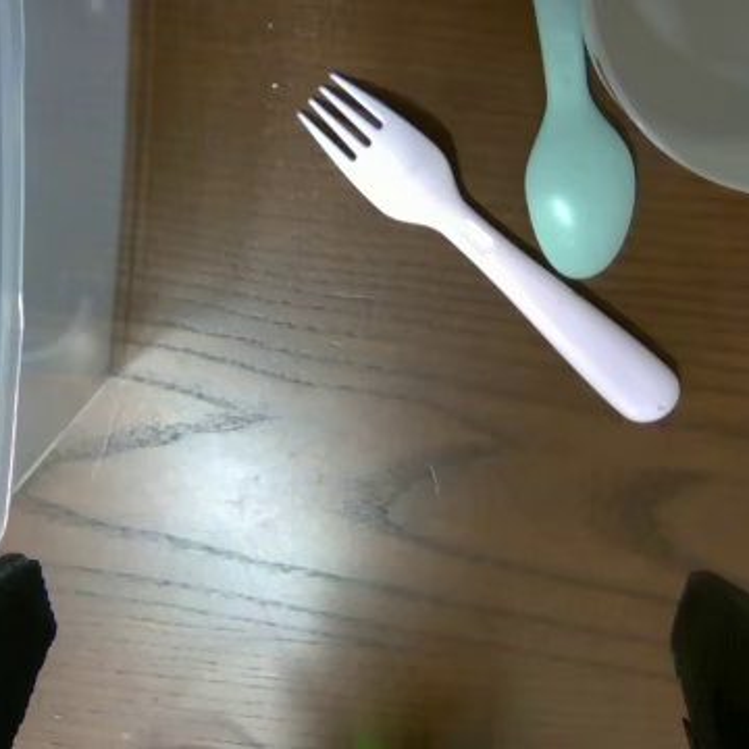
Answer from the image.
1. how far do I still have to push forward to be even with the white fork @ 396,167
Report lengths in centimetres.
14.3 centimetres
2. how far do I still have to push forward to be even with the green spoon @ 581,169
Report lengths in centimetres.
14.2 centimetres
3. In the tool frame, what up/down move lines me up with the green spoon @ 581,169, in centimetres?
up: 4.2 centimetres
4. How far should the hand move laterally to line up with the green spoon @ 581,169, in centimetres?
right: 6.9 centimetres
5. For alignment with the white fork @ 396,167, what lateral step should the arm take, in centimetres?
right: 1.3 centimetres
